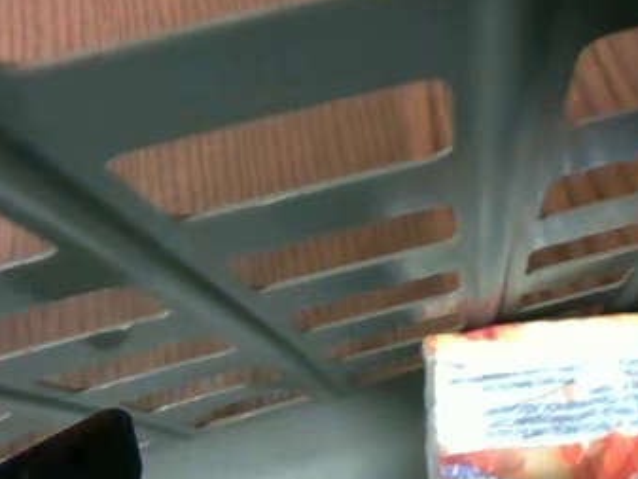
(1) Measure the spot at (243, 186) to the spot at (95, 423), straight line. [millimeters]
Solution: My estimate is 132 mm.
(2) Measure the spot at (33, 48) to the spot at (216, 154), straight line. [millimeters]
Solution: My estimate is 91 mm.
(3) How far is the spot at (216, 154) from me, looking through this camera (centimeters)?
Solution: About 22.5 cm from the camera.
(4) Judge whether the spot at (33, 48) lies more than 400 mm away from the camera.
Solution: no
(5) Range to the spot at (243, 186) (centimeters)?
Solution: 21.8 cm, roughly.
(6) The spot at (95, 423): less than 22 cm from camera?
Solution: yes
